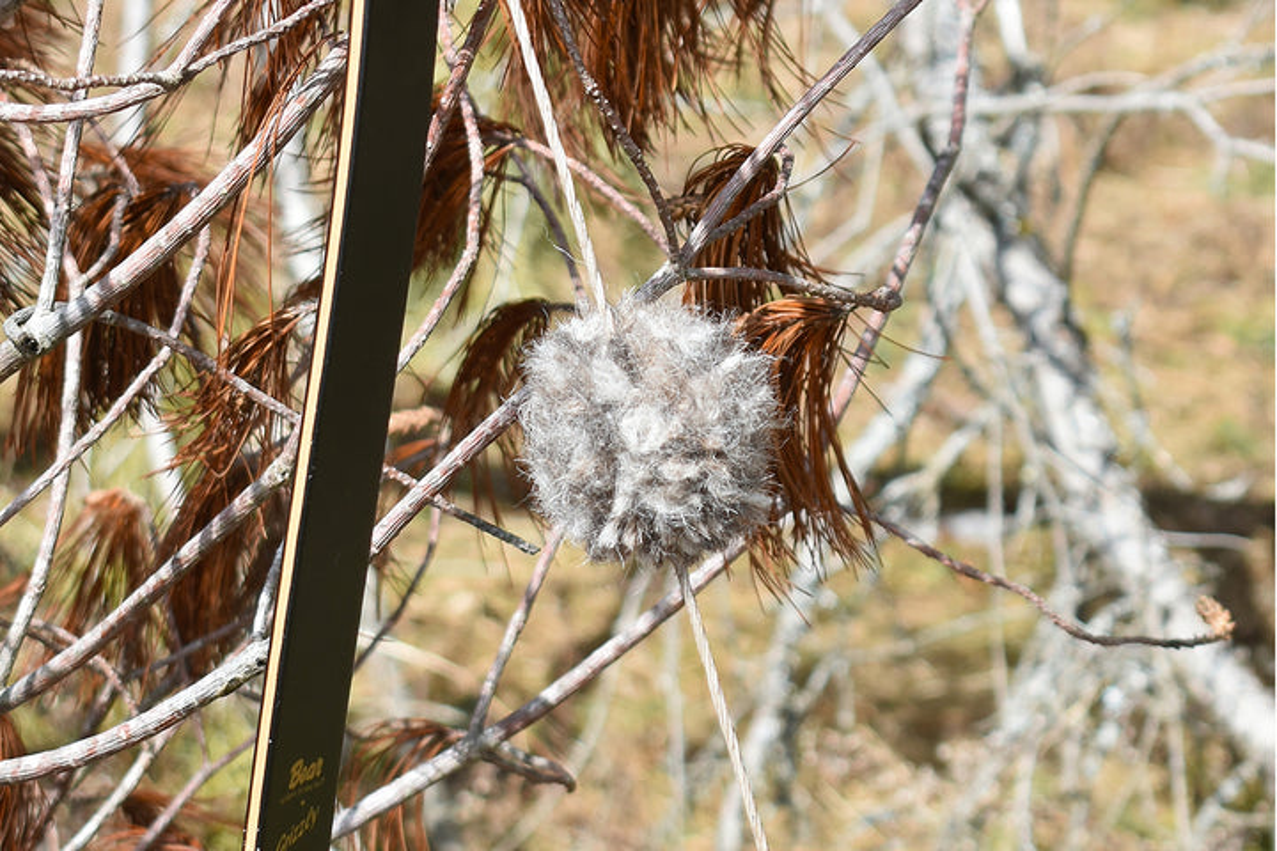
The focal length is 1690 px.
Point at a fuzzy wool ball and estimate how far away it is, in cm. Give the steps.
Location: (648, 435)
Endpoints: (556, 328), (736, 538)
Size in pixels = √((736 − 556)² + (538 − 328)²) = 277 px
Actual size ≈ 5.5 cm
Depth = focal length × actual size / size in pixels = 1690 × 5.5 / 277 = 33.6 cm
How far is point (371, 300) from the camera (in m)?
0.322
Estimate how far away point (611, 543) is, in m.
0.334
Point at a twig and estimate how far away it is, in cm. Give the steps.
Location: (531, 708)
Endpoints: (332, 835), (740, 552)
Size in pixels = √((740 − 332)² + (835 − 552)²) = 497 px
Actual size ≈ 12.3 cm
Depth = focal length × actual size / size in pixels = 1690 × 12.3 / 497 = 41.8 cm
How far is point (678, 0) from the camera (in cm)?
42.0
